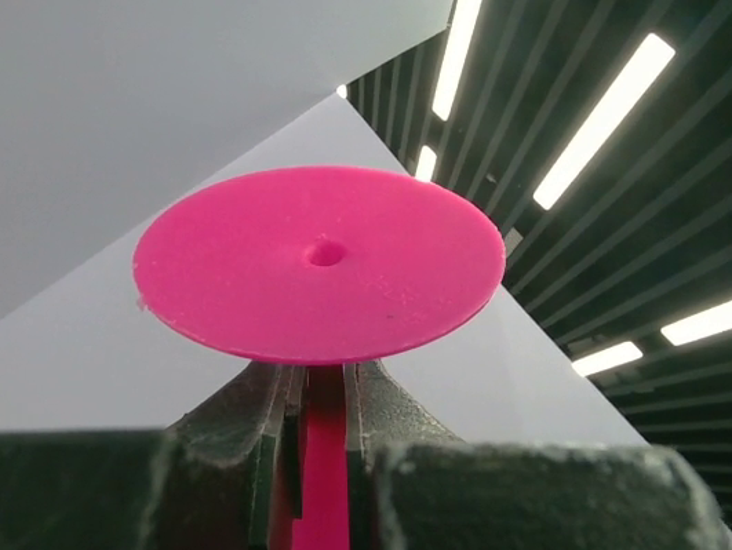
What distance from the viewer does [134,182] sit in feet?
2.774

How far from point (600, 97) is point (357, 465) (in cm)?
248.3

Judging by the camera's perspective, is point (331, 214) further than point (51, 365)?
No

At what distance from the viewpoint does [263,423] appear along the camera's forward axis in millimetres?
80

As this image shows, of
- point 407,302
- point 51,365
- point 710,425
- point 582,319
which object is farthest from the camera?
point 582,319

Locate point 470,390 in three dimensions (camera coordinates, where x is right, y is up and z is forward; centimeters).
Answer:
(18.0, -19.9, 93.2)

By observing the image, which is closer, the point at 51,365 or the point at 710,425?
the point at 51,365

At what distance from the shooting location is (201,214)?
12.3cm

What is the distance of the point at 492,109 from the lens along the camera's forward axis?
289.9cm

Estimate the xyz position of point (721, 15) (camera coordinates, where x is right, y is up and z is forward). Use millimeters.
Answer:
(1101, 803, 1680)

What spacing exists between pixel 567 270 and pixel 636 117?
1213 mm

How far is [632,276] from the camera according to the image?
279.0 centimetres

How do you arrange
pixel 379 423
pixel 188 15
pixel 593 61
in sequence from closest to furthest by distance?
pixel 379 423
pixel 188 15
pixel 593 61

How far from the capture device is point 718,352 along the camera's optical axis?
262.7cm

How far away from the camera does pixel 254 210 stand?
126 millimetres

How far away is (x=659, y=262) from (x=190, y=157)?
2382mm

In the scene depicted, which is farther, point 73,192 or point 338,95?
point 338,95

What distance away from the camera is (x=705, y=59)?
1823mm

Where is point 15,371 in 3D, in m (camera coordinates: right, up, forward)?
(-0.573, -0.158, 0.860)

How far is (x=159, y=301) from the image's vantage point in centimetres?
9.9

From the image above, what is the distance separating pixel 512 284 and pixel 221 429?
153.86 inches

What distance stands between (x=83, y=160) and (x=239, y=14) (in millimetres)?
295

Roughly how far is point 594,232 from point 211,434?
3.019 m
